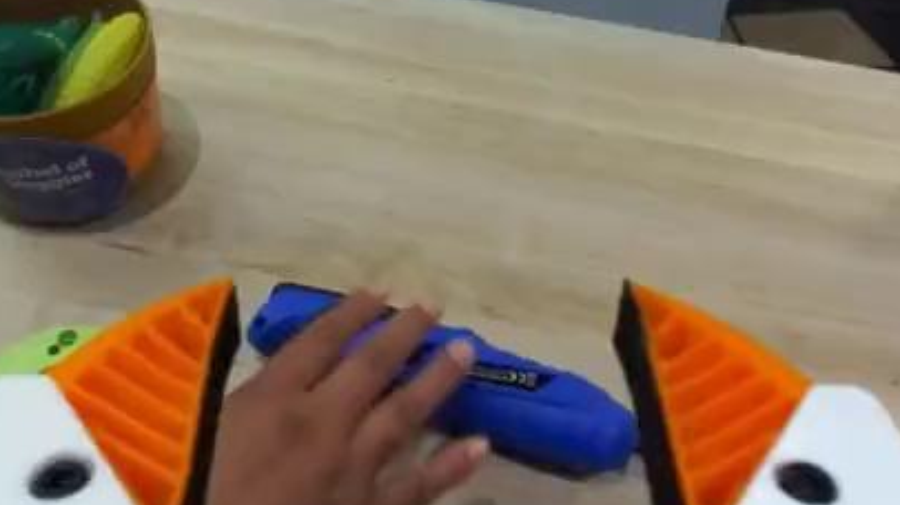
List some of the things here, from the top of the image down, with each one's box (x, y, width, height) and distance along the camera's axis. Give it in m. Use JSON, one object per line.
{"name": "yellow toy vegetable", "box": [53, 13, 91, 96], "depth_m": 0.484}
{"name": "blue electric screwdriver", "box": [248, 284, 390, 190], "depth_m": 0.460}

